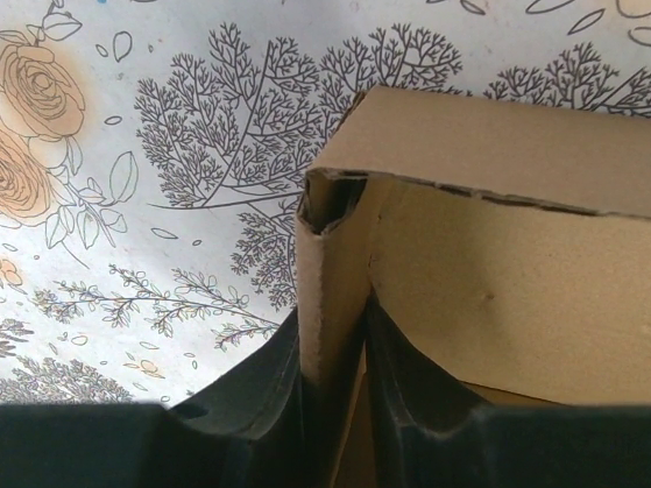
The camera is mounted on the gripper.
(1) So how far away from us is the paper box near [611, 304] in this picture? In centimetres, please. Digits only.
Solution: 12.4
